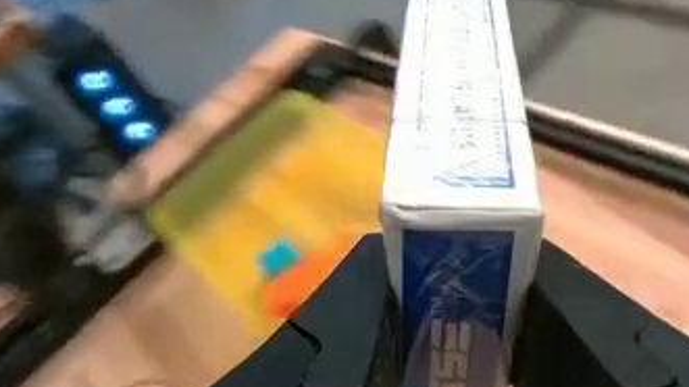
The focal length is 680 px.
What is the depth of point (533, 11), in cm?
232.3
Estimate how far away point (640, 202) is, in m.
0.51
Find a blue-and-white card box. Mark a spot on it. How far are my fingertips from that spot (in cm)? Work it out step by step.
Where the fingertips would meet: at (461, 272), depth ≈ 10.9 cm
Blue-and-white card box: at (454, 142), depth ≈ 8.5 cm
Ahead = object depth - fingertip depth = 8.5 - 10.9 = -2.4 cm
Right of the fingertips ≈ -0.3 cm
Down from the fingertips ≈ -2.0 cm
Total distance = √(ahead² + right² + down²) = √((-2.4)² + (-0.3)² + (-2.0)²) = 3.1 cm
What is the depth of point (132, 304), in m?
0.66
